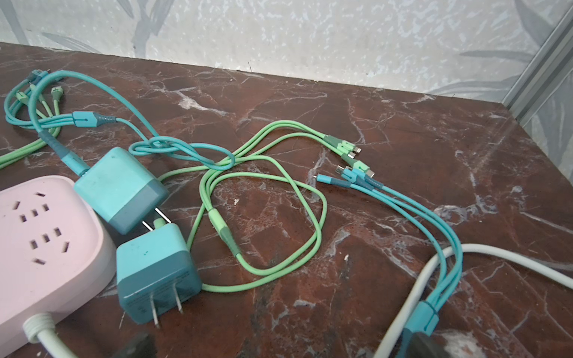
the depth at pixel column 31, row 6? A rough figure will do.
About 40 centimeters.
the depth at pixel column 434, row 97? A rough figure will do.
About 39 centimeters.
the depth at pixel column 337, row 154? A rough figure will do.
About 28 centimeters.
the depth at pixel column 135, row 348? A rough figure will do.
About 8 centimeters.
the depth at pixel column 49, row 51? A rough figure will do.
About 39 centimeters.
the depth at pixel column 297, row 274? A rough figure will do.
About 18 centimeters.
